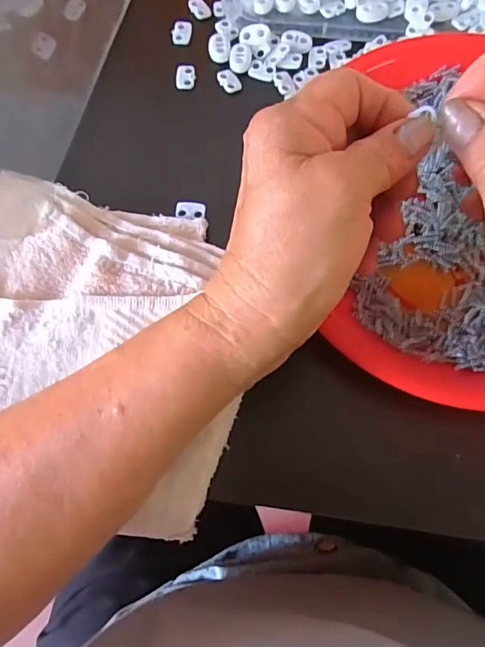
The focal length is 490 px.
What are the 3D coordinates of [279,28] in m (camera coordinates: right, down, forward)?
(0.026, -0.210, 0.349)

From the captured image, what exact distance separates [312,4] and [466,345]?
0.851ft

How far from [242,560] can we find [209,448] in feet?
0.590

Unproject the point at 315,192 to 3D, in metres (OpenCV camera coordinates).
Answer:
(0.026, -0.047, 0.175)

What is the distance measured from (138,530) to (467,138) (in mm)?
234

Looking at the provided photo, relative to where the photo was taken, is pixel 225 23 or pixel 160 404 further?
pixel 225 23

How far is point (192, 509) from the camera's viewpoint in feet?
0.824

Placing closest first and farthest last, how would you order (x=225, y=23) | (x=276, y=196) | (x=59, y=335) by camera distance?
(x=276, y=196)
(x=59, y=335)
(x=225, y=23)

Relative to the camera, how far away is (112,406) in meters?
0.195

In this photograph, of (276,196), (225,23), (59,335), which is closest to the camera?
(276,196)

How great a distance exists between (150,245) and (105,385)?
0.111m

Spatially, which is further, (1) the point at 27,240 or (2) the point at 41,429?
(1) the point at 27,240

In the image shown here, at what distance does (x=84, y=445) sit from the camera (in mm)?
196

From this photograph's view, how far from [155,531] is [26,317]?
0.440 feet

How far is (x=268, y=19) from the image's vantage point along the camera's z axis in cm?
34.7

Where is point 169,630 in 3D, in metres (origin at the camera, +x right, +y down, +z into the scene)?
(-0.037, 0.158, 0.252)

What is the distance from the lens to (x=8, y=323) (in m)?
0.269

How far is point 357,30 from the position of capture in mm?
347

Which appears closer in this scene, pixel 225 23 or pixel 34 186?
pixel 34 186

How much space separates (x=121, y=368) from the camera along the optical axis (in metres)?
0.202

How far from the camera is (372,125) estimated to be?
216mm

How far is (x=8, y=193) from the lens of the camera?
30.1 cm

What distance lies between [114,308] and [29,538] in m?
0.119
